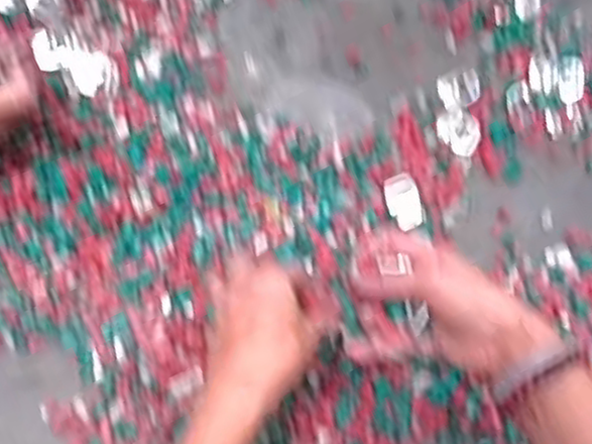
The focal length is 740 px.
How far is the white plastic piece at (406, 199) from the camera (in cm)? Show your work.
Opposite edges: (395, 175), (413, 231)
Physical span ≈ 5.5 cm
Span in the image = √((413 - 395)² + (231 - 175)²) = 59 px
Depth = focal length · physical span / span in the image = 740 · 5.5 / 59 = 69.0 cm
